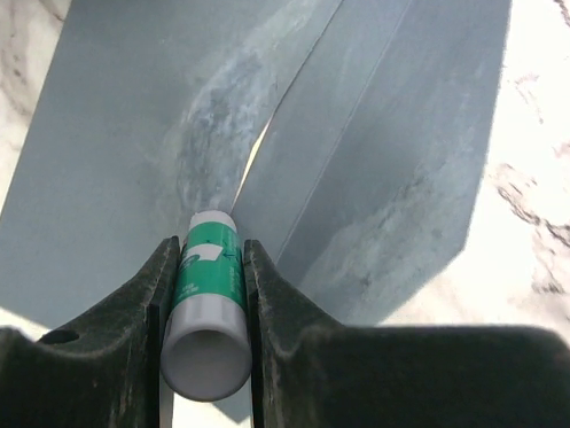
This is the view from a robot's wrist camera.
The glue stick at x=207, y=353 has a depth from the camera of 9.7 centimeters.
